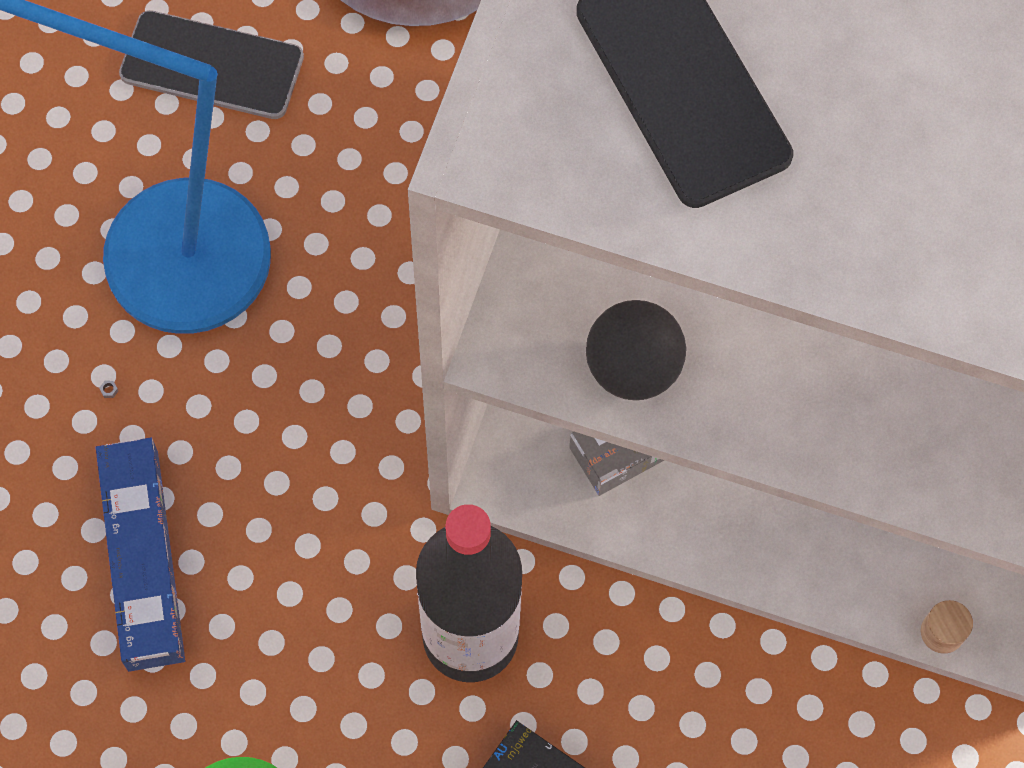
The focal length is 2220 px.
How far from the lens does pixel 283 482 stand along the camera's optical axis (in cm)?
179.6

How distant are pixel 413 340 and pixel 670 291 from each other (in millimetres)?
370

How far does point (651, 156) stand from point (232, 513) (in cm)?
67.0

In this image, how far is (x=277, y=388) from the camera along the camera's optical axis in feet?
5.98

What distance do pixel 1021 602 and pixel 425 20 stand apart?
705 millimetres

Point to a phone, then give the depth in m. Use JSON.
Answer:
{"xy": [235, 55], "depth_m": 1.921}

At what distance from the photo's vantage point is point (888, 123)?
4.082 ft

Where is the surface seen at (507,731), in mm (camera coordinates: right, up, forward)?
(-4, -271, 1727)

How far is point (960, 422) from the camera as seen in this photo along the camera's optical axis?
1.49m

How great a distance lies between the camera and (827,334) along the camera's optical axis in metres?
1.51

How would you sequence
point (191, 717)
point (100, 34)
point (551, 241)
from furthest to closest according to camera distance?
point (191, 717) → point (100, 34) → point (551, 241)

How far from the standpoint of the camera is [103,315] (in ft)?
6.05

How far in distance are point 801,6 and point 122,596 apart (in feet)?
2.48

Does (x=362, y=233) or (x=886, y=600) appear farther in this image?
(x=362, y=233)

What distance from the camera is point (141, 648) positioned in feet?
5.60

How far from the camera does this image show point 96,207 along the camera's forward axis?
73.96 inches

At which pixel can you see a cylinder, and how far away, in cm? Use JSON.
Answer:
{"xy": [946, 626], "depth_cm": 171.1}

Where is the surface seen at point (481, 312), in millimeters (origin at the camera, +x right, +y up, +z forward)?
(-21, 49, 1517)

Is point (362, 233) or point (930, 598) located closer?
point (930, 598)
